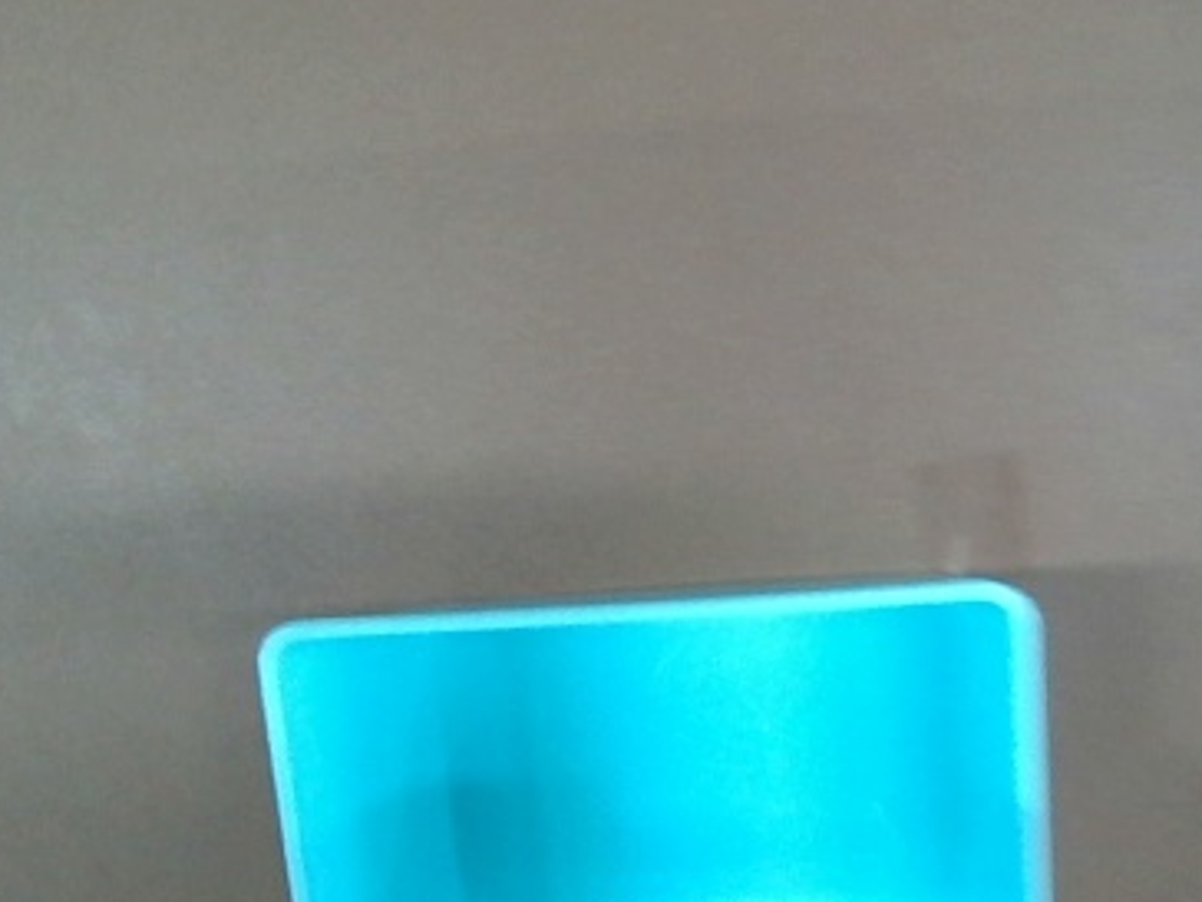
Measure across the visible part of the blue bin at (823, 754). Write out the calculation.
True span ~ 14.4 cm
Edge pixels: (293, 889), (1048, 860)
Span in pixels = sqrt((1048 - 293)**2 + (889 - 860)**2) = 756 px
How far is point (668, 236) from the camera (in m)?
0.290
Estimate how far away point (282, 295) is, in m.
0.298
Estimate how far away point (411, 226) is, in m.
0.294
